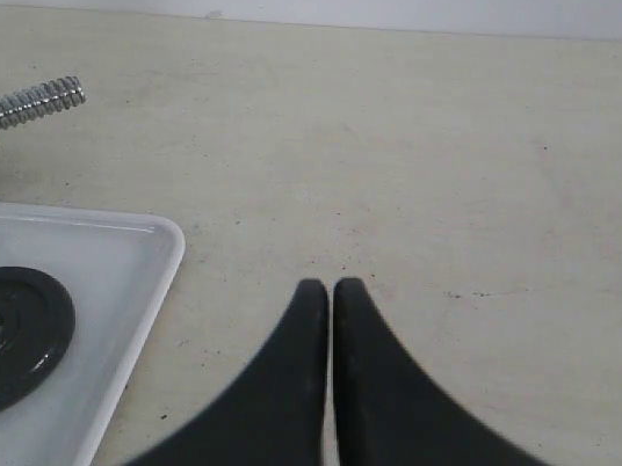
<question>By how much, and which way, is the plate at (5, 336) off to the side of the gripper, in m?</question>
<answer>0.170 left</answer>
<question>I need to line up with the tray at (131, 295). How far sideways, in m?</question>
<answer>0.120 left</answer>
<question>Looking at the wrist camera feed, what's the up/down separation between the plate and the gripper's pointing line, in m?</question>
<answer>0.116 down</answer>
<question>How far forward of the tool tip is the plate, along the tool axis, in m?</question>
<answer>0.149</answer>
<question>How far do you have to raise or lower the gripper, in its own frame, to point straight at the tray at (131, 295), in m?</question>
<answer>0.121 down</answer>
